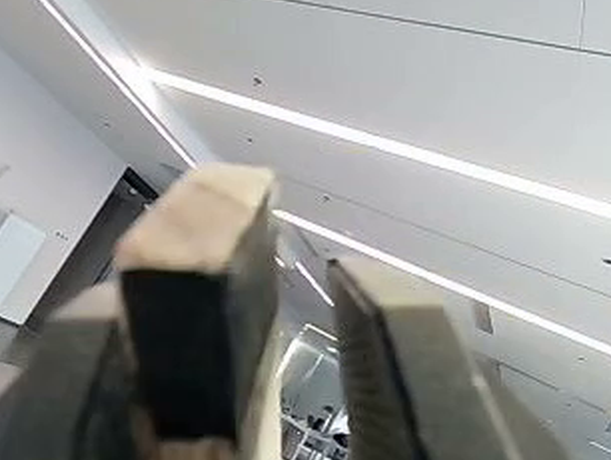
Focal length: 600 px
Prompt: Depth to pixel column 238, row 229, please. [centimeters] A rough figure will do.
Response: approximately 7 centimeters

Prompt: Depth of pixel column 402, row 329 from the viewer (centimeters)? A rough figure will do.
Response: approximately 7 centimeters

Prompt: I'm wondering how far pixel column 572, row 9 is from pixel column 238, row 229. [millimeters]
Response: approximately 2569 millimeters

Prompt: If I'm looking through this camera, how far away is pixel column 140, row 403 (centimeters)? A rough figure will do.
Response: approximately 7 centimeters

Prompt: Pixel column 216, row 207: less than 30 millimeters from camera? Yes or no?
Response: no

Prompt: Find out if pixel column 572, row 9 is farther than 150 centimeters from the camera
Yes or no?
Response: yes

